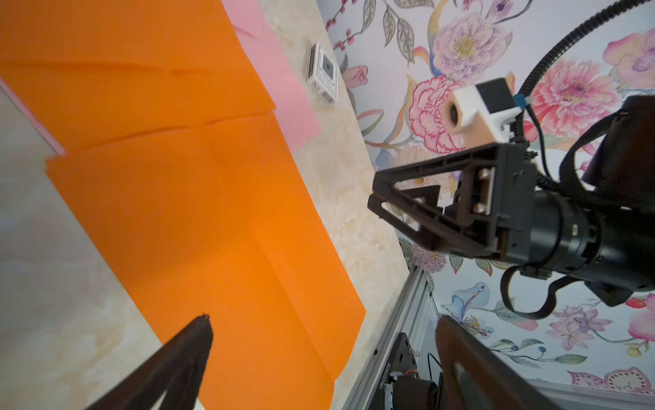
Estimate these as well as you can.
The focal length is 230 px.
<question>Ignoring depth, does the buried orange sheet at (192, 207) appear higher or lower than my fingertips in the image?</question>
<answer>Higher</answer>
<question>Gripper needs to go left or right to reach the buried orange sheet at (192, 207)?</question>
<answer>Left</answer>
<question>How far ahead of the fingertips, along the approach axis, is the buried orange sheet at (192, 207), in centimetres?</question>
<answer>11.0 centimetres</answer>
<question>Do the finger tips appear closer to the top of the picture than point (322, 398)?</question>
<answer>Yes</answer>
